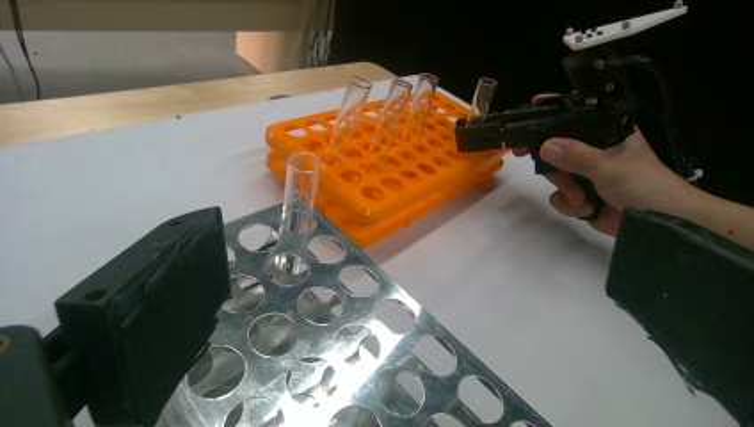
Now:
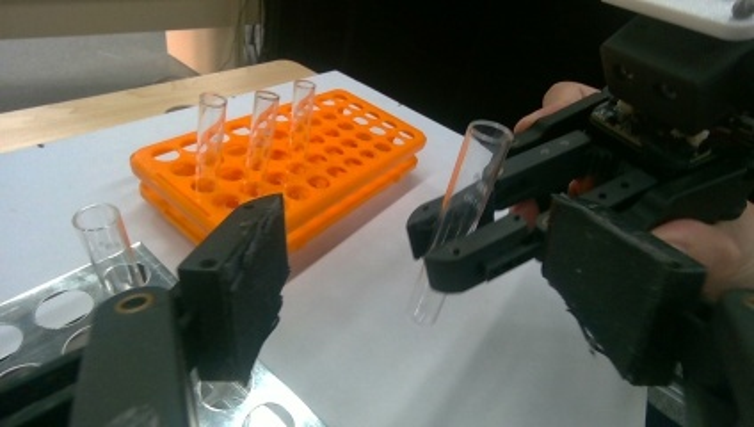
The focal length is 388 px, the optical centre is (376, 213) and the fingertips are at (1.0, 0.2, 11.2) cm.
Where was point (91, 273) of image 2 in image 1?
[274, 212]
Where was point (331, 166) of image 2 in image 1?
[436, 156]
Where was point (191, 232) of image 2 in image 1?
[319, 199]
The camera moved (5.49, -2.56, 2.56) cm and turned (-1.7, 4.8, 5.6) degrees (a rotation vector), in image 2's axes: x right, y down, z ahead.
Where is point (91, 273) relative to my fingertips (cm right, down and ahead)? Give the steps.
In image 1: (274, 212)
Lens distortion: small
Corrected for the turn = (274, 212) rotated by (1.7, -4.8, -5.6) degrees = (238, 212)
Shift in x = 238 − 91 = 147 px
Pixels from centre = 238 − 376 = -138 px
Depth = (focal length × move right − pixels from centre × move ahead) ÷ shift = (388 × 5.49 − (-138) × 2.56) ÷ 147 = (2130.12 − (-353.28)) ÷ 147 = 2483.4 ÷ 147 = 16.9 cm
Right of the camera ≈ -12.6 cm
Down from the camera ≈ 2.6 cm
From the fingertips = (right, down, depth) − fingertips = (-12.6, 2.6, 16.9) − (1.0, 0.2, 11.2) = (-13.6, 2.4, 5.7) cm
Between the fingers? no
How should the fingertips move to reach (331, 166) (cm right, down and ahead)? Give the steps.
In image 1: (436, 156)
Lens distortion: small
Corrected for the turn = (436, 156) rotated by (1.7, -4.8, -5.6) degrees = (397, 141)
Shift in x = 397 − 331 = 66 px
Pixels from centre = 397 − 376 = 21 px
Depth = (focal length × move right − pixels from centre × move ahead) ÷ shift = (388 × 5.49 − 21 × 2.56) ÷ 66 = (2130.12 − 53.76) ÷ 66 = 2076.36 ÷ 66 = 31.5 cm
Right of the camera = (x − centre x) × depth ÷ focal length = (331 − 376) × 31.5 ÷ 388 = -3.7 cm
Down from the camera = (y − centre y) × depth ÷ focal length = (166 − 213) × 31.5 ÷ 388 = -3.8 cm
From the fingertips = (right, down, depth) − fingertips = (-3.7, -3.8, 31.5) − (1.0, 0.2, 11.2) = (-4.7, -4.0, 20.3) cm
Between the fingers? no
